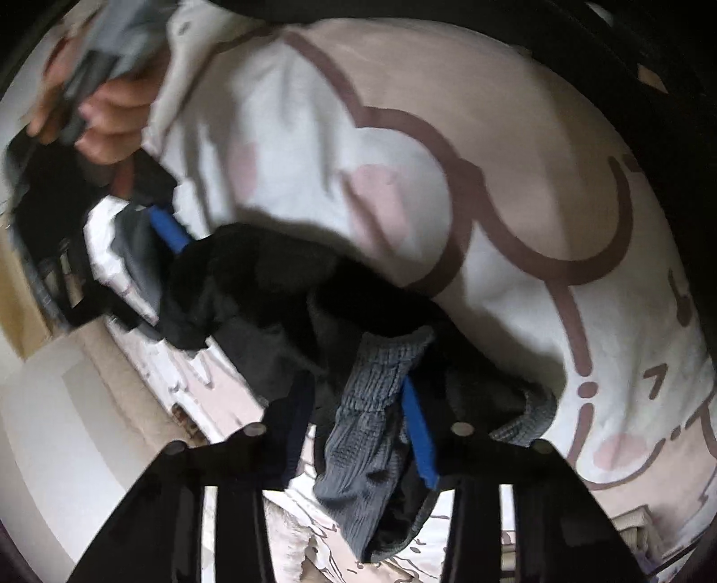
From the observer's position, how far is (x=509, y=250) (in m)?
0.107

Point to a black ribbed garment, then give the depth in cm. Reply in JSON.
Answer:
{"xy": [251, 278], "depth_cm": 15.0}

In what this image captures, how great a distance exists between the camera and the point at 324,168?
13.5 cm

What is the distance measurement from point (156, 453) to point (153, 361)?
0.465 meters

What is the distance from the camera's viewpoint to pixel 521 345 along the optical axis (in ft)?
0.400

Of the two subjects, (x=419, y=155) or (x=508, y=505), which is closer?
(x=419, y=155)

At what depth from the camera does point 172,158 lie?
19.4cm

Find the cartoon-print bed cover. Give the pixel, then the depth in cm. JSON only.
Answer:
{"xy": [493, 135], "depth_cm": 8.7}

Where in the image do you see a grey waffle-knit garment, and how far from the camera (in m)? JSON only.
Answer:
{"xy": [368, 404], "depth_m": 0.108}

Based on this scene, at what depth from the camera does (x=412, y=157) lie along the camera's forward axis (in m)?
0.110

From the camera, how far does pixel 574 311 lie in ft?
0.332

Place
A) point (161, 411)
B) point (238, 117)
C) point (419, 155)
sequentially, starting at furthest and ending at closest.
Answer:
point (161, 411)
point (238, 117)
point (419, 155)

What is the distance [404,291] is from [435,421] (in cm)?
7.3

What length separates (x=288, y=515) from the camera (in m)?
0.560

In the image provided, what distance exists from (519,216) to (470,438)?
0.089m

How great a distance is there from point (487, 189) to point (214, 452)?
0.139m

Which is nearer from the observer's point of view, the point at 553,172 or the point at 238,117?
the point at 553,172

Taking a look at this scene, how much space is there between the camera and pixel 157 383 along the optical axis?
0.636 metres

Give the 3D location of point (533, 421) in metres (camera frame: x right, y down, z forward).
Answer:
(0.087, 0.056, 0.106)

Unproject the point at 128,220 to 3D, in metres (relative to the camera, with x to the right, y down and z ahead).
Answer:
(-0.211, -0.080, 0.181)
